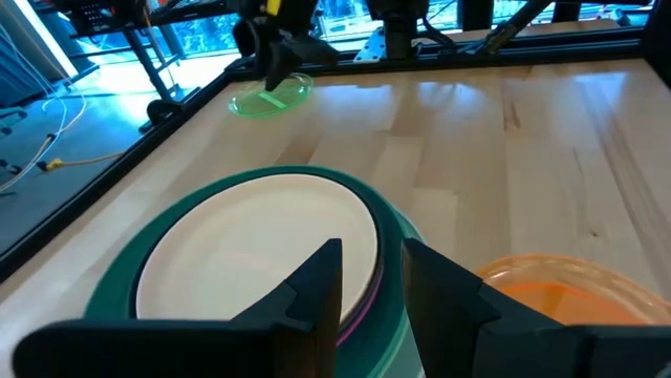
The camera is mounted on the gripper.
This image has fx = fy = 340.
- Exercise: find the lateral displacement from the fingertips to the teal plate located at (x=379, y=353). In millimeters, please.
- Right by 13mm
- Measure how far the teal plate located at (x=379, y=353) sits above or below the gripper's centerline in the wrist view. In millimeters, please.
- Down by 97mm
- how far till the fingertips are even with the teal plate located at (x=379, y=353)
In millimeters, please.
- 54mm
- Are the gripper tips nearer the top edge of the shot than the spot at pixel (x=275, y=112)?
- No
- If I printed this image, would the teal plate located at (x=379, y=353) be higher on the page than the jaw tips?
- No
